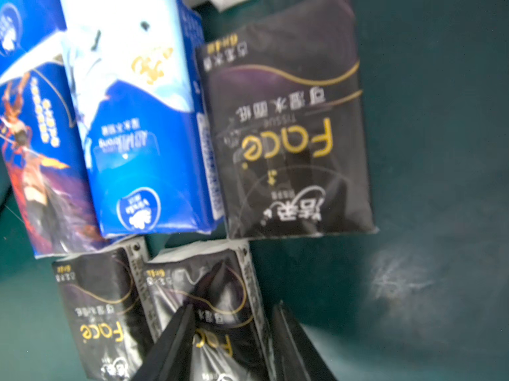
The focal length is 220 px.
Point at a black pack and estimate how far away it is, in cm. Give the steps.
Location: (279, 72)
Endpoints: (211, 128), (361, 113)
Size in the image = sqrt((361 - 211)^2 + (128 - 113)^2) = 151 px
Actual size: about 4.5 cm
Distance = focal length * actual size / size in the image = 220 * 4.5 / 151 = 6.6 cm
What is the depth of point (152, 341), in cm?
10.8
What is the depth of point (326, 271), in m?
0.092
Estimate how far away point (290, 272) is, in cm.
9.6
